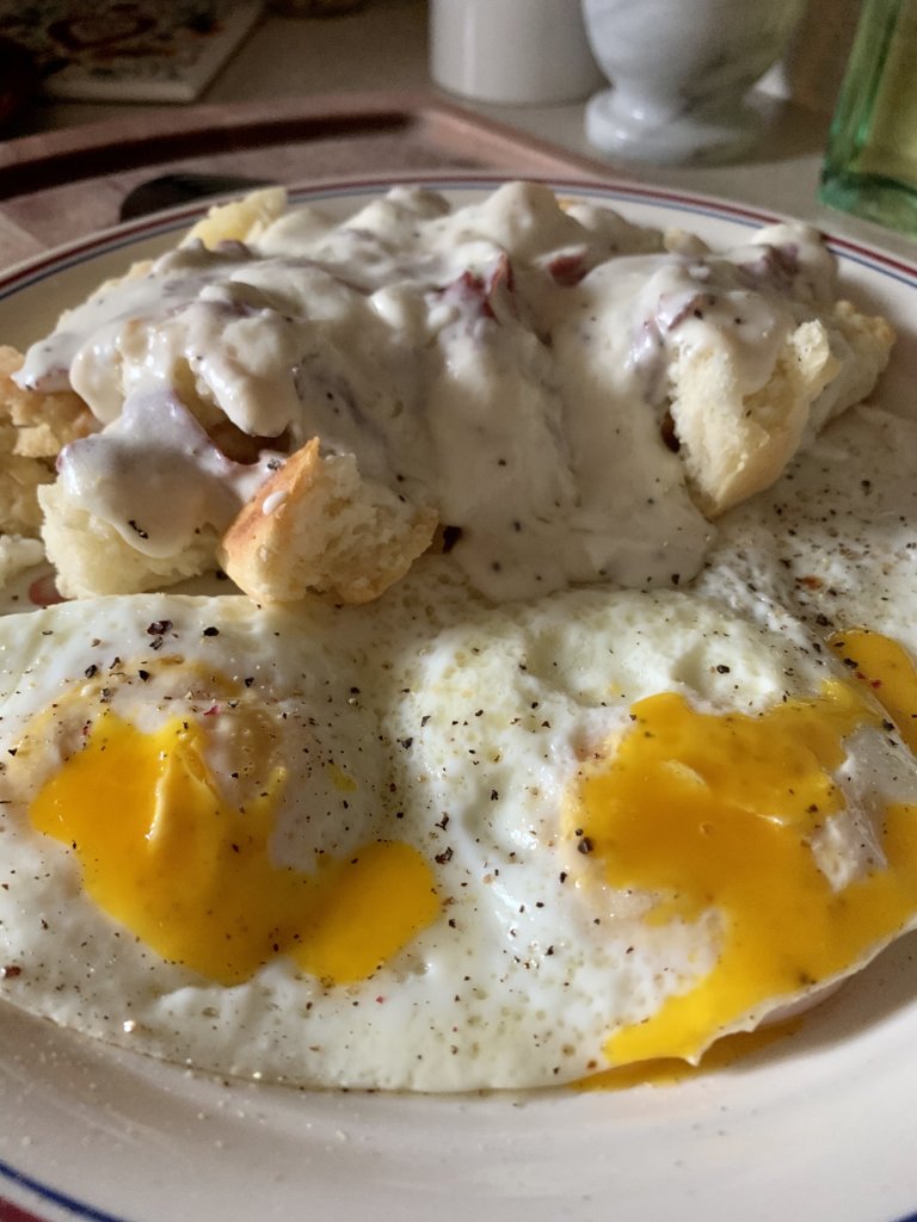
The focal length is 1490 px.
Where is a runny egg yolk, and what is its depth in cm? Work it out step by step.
Position in the image: (220, 863)
Edges: (44, 785), (400, 948)
Span in pixels = √((400 - 44)² + (948 - 785)²) = 392 px
Actual span ≈ 6.0 cm
Distance = focal length · actual span / span in pixels = 1490 · 6.0 / 392 = 22.8 cm
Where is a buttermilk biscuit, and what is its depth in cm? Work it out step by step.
Position in the image: (774, 409)
Edges: (683, 461), (884, 321)
Span in pixels = √((884 - 683)² + (461 - 321)²) = 245 px
Actual span ≈ 4.7 cm
Distance = focal length · actual span / span in pixels = 1490 · 4.7 / 245 = 28.6 cm
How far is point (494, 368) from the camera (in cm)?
27.3
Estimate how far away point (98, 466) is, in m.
0.254
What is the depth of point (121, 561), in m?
0.267
